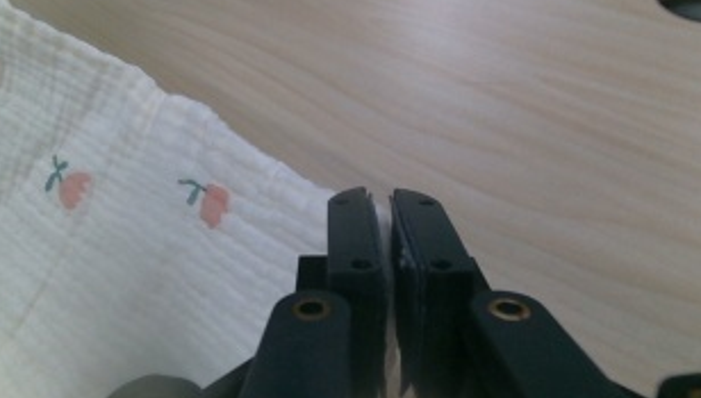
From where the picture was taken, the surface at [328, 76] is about 25.1 centimeters away.
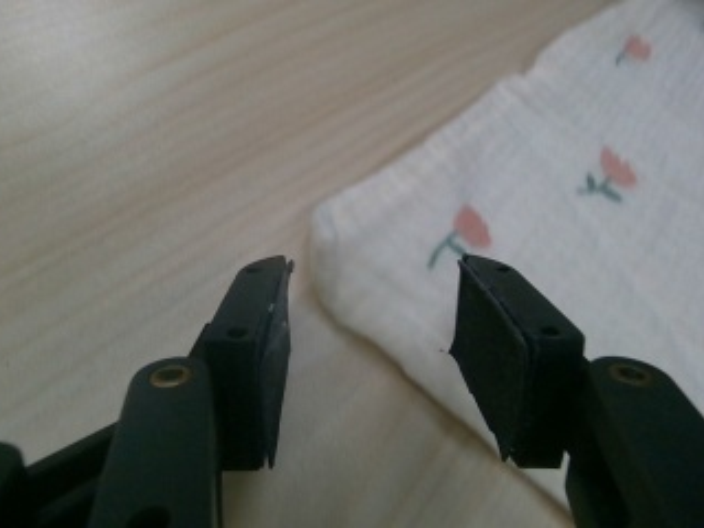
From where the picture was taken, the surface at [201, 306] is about 12.1 centimeters away.
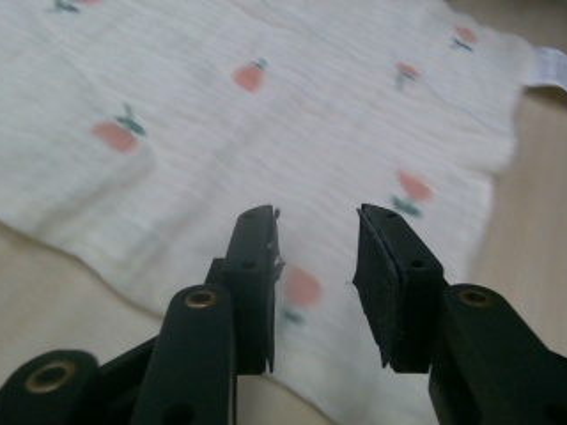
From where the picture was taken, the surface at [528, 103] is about 24.0 centimeters away.
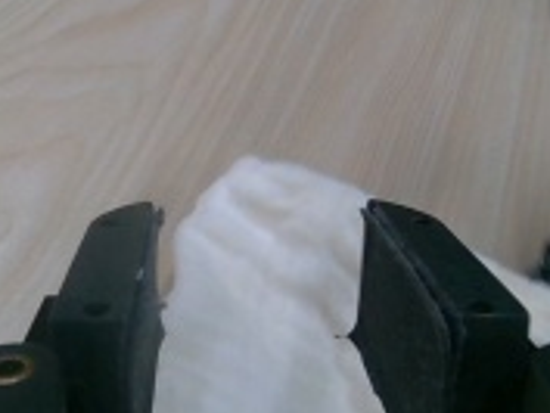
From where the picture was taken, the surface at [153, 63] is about 20.3 centimeters away.
